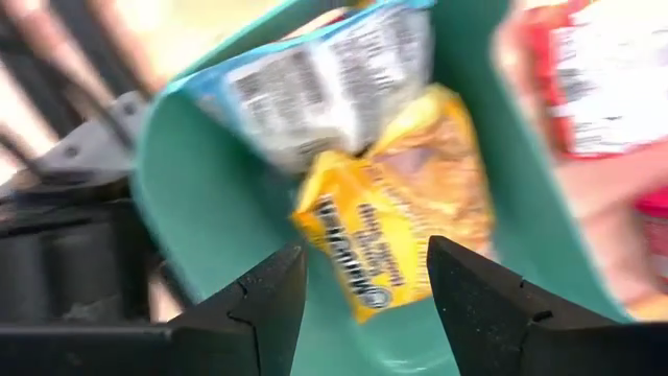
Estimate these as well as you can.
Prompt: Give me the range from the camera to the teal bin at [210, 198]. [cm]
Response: about 19.5 centimetres

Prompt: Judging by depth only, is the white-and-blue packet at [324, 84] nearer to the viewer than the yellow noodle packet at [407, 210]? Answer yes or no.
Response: yes

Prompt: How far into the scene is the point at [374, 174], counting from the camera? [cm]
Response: about 20.5 centimetres

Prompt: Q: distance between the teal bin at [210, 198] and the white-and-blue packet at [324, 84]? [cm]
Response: about 9.6 centimetres

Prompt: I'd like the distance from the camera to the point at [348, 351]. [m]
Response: about 0.266 metres

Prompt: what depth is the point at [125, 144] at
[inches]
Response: about 9.7 inches

